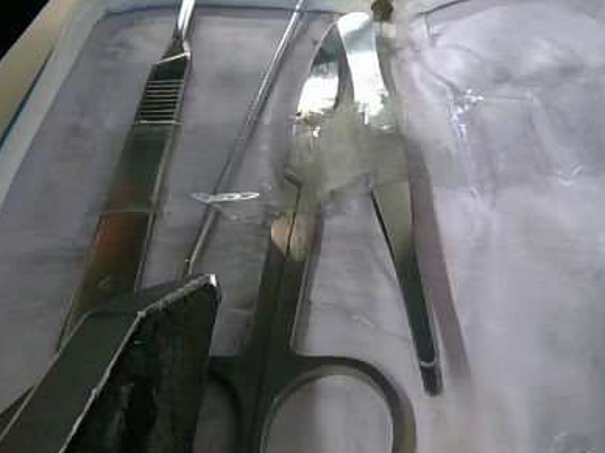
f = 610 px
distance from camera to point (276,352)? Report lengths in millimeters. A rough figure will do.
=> 99 mm
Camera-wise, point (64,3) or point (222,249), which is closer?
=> point (222,249)
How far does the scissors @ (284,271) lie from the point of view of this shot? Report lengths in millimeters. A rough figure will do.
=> 110 mm
